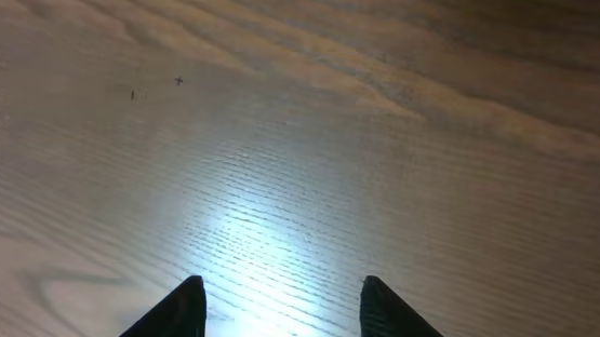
- Between the point at (190, 325) and the point at (597, 25), what's the distance (inches)? Answer in JSON.
- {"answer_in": 9.6}
- Which one is more in the foreground, the point at (190, 325) or the point at (597, 25)? Answer in JSON.
- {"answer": "point at (190, 325)"}
- How far is the point at (145, 164) from where the picture was taken (inches)? Answer in JSON.
- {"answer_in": 10.0}
